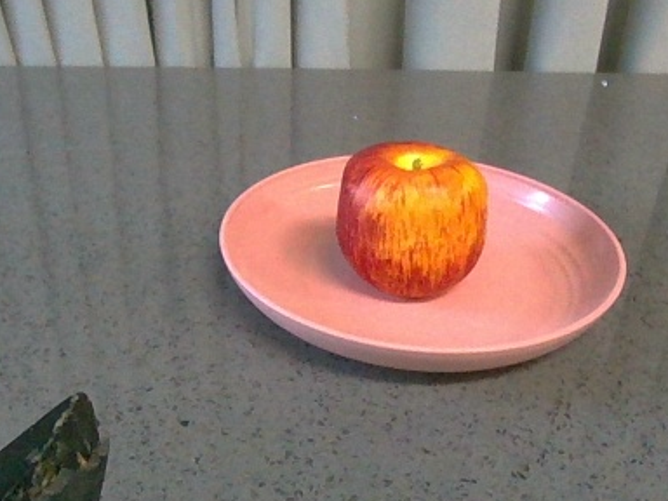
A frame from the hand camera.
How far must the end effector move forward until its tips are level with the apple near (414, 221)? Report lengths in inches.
~7.4 in
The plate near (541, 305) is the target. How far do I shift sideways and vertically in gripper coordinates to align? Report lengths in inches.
3.9 in right, then 4.5 in down
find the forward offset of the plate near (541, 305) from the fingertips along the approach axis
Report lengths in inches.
~7.7 in
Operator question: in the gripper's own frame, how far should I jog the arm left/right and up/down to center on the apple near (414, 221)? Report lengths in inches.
1.3 in right, then 2.6 in down
